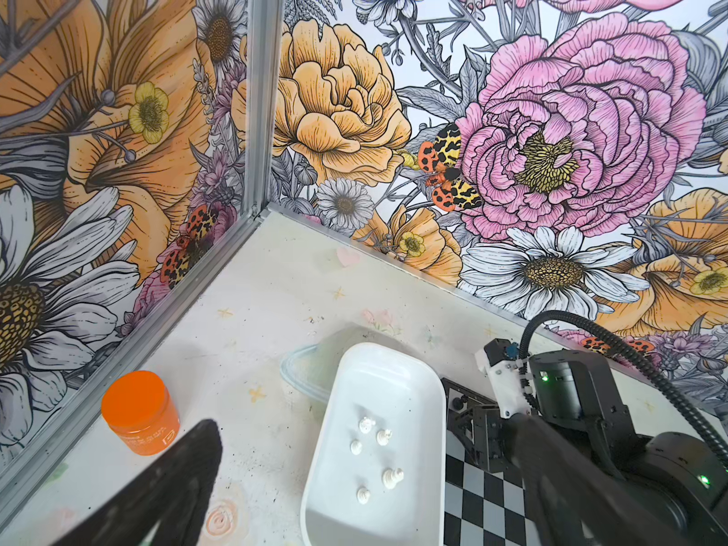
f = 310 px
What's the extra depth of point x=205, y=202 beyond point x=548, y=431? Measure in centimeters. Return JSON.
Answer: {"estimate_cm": 45.8}
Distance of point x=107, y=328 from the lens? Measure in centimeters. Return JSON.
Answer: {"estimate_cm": 43.8}
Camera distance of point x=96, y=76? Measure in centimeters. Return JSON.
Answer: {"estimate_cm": 28.3}
